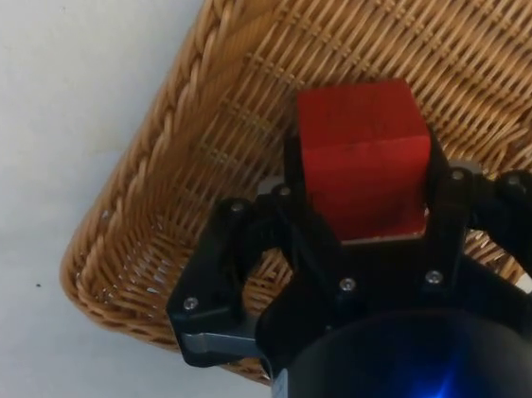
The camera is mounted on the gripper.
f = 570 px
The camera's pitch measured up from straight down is 34°.
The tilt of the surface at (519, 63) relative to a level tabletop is 3°.
